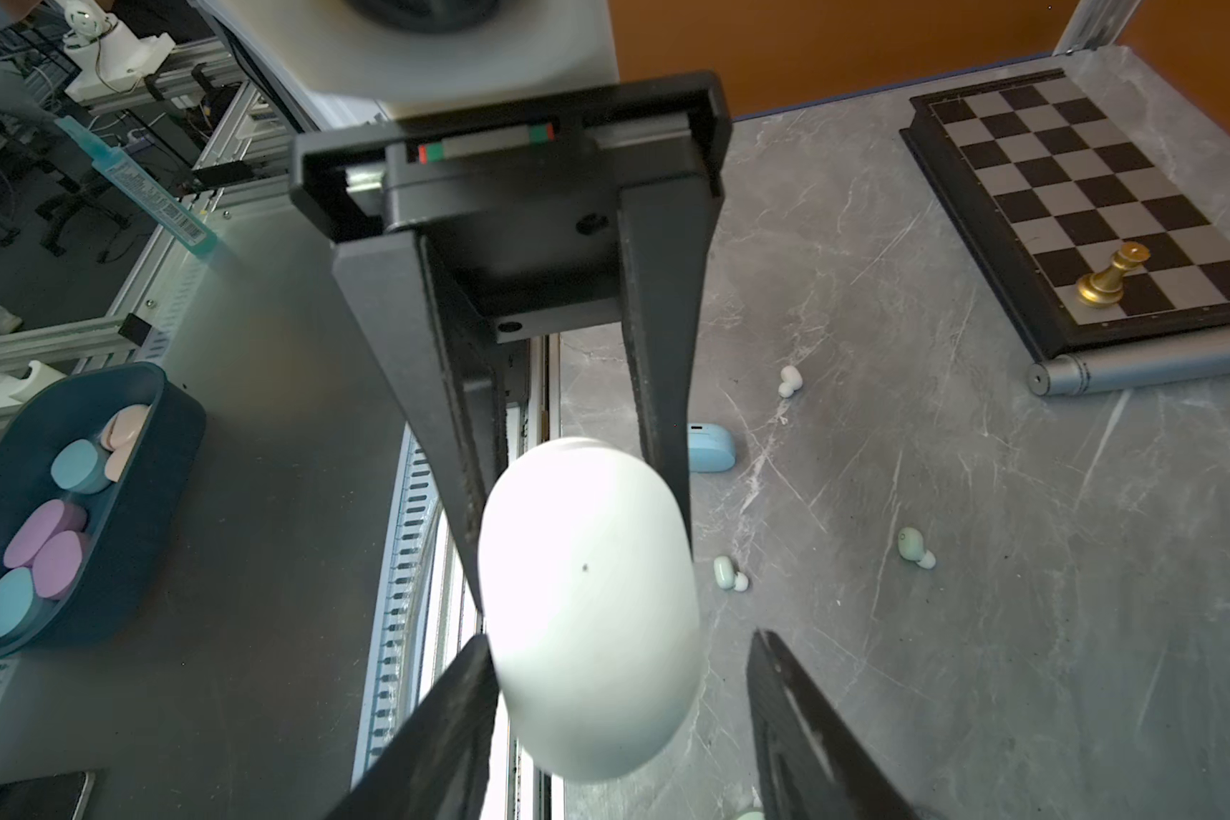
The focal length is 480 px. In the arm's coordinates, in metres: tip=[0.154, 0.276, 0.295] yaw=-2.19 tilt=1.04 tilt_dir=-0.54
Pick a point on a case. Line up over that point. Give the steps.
Case: pixel (591, 604)
Where the gripper would land: (618, 655)
Gap right in the picture ≈ -0.001 m
Gap up in the picture ≈ 0.004 m
Picture right, in the arm's axes = (cos(yaw), sin(yaw)) = (cos(-2.19), sin(-2.19)) = (-0.580, -0.814)
Picture up, in the arm's axes = (-sin(yaw), cos(yaw)) = (0.814, -0.580)
Move = gap right · picture right + gap up · picture up = -0.001 · (-0.580, -0.814) + 0.004 · (0.814, -0.580) = (0.004, -0.002) m
New position = tip + move = (0.154, 0.276) + (0.004, -0.002) = (0.158, 0.274) m
Distance to move = √(0.004² + (-0.002)²) = 0.004 m
Lined up before the move (within 0.02 m)? 0.004 < 0.02, so yes
